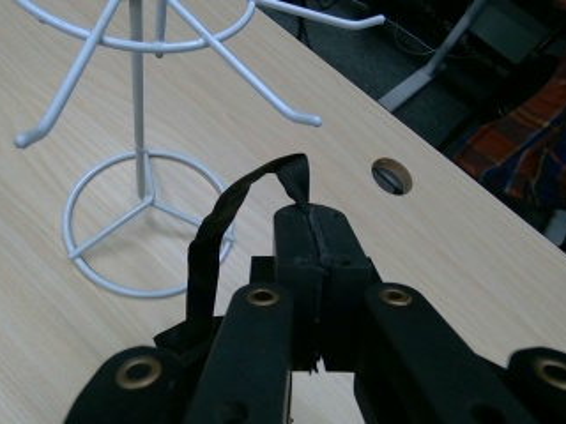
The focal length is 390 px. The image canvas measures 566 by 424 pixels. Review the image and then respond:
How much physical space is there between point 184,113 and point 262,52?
14.3 centimetres

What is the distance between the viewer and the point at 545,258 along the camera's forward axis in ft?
1.393

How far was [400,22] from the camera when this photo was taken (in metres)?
1.618

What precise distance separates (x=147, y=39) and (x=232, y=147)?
0.167 m

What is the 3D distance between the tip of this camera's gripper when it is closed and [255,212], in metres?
0.240

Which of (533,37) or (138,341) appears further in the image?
(533,37)

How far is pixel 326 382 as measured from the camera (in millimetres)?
297

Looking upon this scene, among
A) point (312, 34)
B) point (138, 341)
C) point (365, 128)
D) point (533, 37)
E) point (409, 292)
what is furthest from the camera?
point (312, 34)

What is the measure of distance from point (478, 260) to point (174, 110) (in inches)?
13.53

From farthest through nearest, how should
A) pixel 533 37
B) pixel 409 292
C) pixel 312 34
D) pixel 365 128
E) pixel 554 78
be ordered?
pixel 312 34, pixel 533 37, pixel 554 78, pixel 365 128, pixel 409 292

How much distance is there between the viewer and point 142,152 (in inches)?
9.78

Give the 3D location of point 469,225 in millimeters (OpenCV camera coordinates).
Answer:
(200, 14, 417)

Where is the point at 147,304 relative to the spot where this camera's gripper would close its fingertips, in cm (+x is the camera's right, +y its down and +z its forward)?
(-10.7, 6.3, 17.2)

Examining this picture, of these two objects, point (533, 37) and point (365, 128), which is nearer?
point (365, 128)

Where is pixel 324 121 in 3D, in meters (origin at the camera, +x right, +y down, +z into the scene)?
(0.046, -0.102, 0.432)

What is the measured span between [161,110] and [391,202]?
0.251m

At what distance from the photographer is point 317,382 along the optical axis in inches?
11.60

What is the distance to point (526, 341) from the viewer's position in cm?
36.6

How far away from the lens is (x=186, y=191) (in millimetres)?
340

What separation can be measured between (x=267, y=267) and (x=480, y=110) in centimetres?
122.7

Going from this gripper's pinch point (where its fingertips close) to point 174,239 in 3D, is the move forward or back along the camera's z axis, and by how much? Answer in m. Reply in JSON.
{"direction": "forward", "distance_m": 0.203}

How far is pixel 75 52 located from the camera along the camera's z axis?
381mm

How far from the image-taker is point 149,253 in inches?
11.98

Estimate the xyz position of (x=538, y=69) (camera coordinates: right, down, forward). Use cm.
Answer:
(64.4, -36.0, 98.1)

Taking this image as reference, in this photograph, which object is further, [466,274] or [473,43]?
[473,43]

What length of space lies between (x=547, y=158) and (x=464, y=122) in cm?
36.7

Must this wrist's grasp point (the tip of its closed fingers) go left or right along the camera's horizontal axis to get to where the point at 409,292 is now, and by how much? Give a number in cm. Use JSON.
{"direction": "right", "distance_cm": 1.9}
